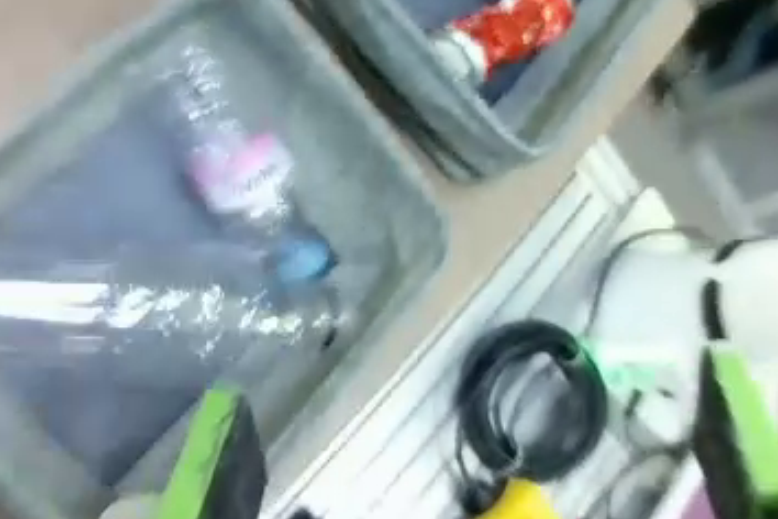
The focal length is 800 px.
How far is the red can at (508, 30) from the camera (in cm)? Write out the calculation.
Actual size ≈ 4.5 cm
Opposite edges: (493, 5), (525, 58)
Apparent size = √((525 - 493)² + (58 - 5)²) = 62 px
Depth = focal length × actual size / apparent size = 800 × 4.5 / 62 = 58.1 cm
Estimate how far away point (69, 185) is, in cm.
45.7
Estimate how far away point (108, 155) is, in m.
0.471
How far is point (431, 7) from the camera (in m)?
0.594
